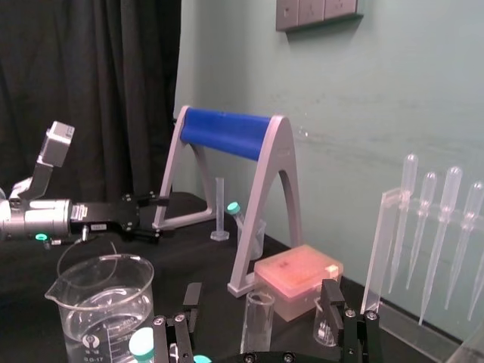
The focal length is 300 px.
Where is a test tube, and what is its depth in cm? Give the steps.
Pixel: (219, 234)
Endpoints: (219, 178), (219, 240)
Size in pixels = 240 − 178 = 62 px
Real size ≈ 13.8 cm
Distance = focal length × real size / size in pixels = 300 × 13.8 / 62 = 66.8 cm
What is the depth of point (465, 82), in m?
0.556
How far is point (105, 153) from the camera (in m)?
1.050
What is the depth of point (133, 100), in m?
0.931
